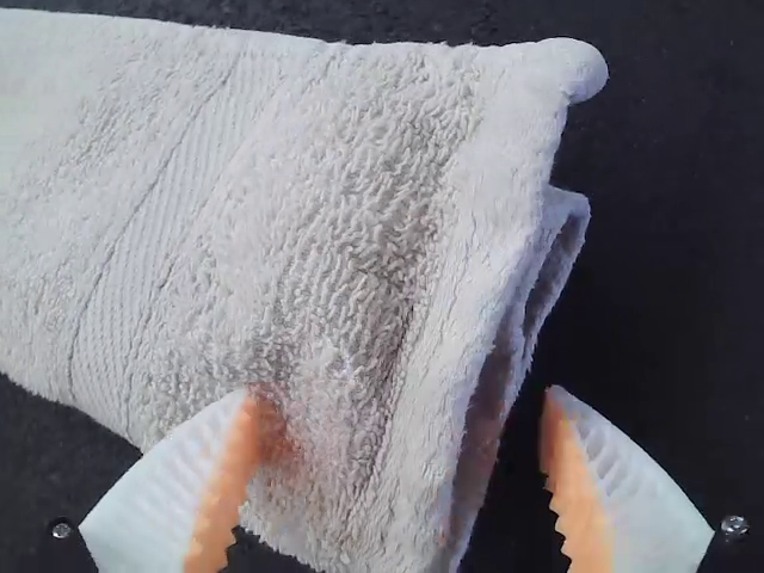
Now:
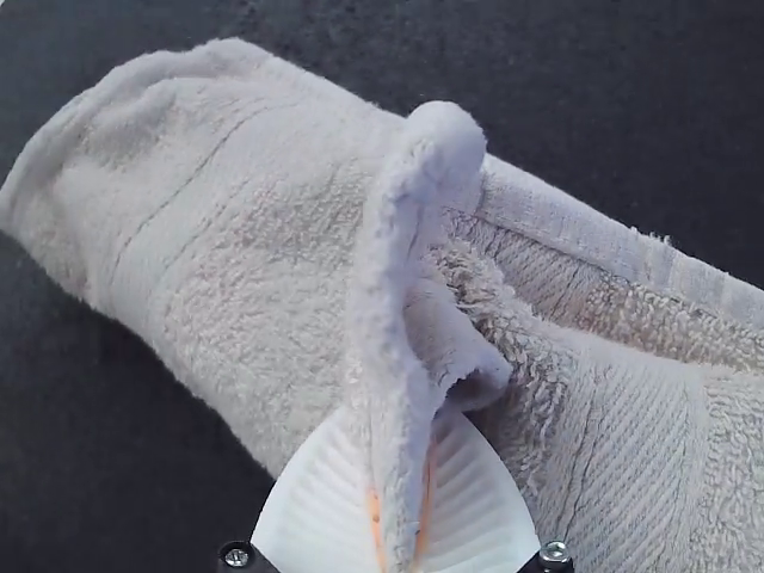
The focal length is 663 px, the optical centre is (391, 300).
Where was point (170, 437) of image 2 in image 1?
out of view
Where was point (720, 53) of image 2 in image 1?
out of view
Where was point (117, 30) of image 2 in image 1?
out of view
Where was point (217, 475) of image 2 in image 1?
out of view
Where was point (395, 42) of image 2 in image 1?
out of view
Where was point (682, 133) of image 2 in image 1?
out of view
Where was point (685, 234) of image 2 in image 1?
out of view
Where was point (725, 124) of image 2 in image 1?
out of view
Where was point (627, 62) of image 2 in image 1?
out of view
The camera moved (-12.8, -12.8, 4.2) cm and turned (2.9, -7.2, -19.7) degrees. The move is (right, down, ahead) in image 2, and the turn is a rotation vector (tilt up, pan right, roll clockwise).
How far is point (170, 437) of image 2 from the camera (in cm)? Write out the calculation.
In image 1: out of view, so can't triangulate
Depth ≈ 20.1 cm
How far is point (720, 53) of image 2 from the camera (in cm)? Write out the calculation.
In image 1: out of view, so can't triangulate
Depth ≈ 17.9 cm
